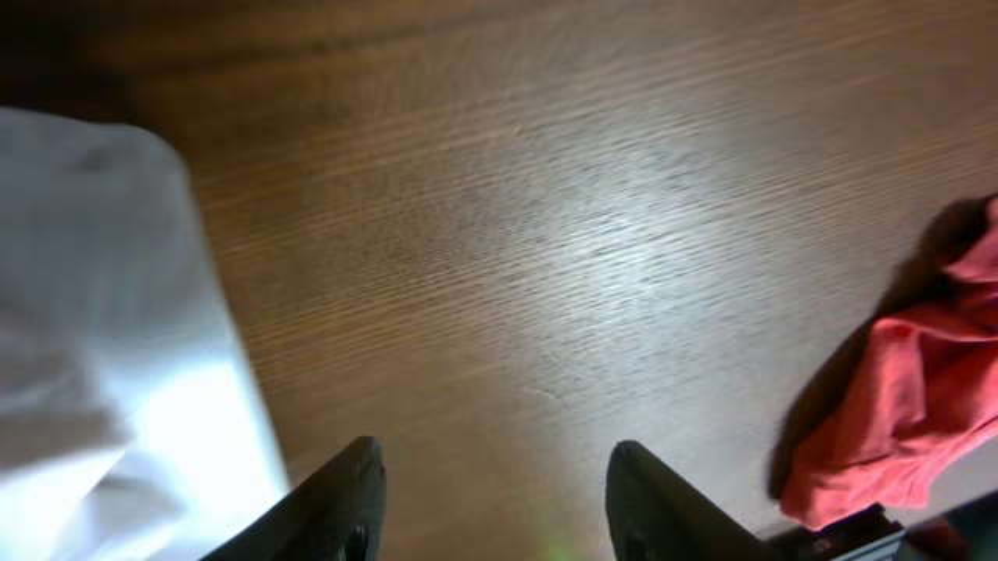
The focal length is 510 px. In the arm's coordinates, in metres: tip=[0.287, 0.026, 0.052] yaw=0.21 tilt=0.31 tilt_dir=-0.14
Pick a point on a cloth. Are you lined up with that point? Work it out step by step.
Cloth: pixel (916, 413)
Spot straight below the gripper: (431, 288)
Offset right in the image ≈ 0.203 m
Offset up in the image ≈ -0.082 m
Image right, in the arm's axes = (cos(yaw), sin(yaw)) = (cos(0.21), sin(0.21)) = (0.978, 0.208)
Image up, in the arm's axes = (-sin(yaw), cos(yaw)) = (-0.208, 0.978)
Move = offset right · image right + offset up · image up = 0.203 · (0.978, 0.208) + (-0.082) · (-0.208, 0.978) = (0.216, -0.038) m
Goal = tip + move = (0.287, 0.026) + (0.216, -0.038) = (0.503, -0.012) m
Length of the move = √(0.216² + (-0.038)²) = 0.219 m
Lined up (within 0.02 m)? 0.219 ≥ 0.02, so no
